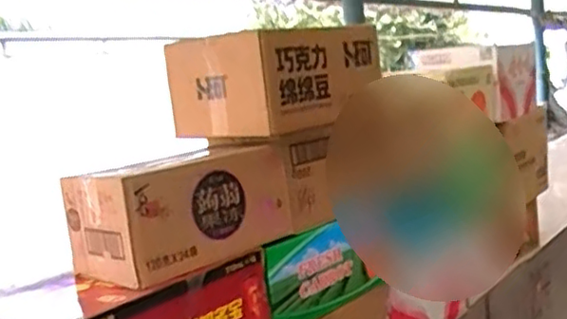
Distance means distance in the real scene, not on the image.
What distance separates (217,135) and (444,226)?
0.748m

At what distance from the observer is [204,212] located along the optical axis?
102.2 cm

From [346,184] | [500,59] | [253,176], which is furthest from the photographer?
[500,59]

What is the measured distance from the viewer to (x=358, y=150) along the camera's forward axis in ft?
4.738

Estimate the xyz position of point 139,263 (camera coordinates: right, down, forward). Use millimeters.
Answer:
(-216, 155, 969)

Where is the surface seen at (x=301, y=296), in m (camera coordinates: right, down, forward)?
(0.033, 0.251, 1.182)

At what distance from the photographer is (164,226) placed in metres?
0.975

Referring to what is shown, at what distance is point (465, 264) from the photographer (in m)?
1.784

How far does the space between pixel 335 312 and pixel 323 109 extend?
1.306 ft

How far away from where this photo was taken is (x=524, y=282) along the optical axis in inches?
77.45

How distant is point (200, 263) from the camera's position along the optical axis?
3.313 feet

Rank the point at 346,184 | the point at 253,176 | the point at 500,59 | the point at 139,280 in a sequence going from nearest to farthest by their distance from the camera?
the point at 139,280, the point at 253,176, the point at 346,184, the point at 500,59

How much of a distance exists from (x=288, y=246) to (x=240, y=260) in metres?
0.130

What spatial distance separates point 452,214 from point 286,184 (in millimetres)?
693

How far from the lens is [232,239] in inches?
41.77

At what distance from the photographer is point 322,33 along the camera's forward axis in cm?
125.2

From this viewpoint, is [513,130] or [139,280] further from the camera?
[513,130]

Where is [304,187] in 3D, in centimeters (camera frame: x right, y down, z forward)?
(3.9, 5.2, 120.7)

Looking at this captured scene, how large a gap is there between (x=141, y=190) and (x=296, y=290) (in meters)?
0.377

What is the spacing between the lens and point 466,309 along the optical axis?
167.0 centimetres

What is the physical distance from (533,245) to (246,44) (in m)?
1.505

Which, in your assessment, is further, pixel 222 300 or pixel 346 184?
pixel 346 184

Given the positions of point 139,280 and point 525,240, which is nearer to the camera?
point 139,280
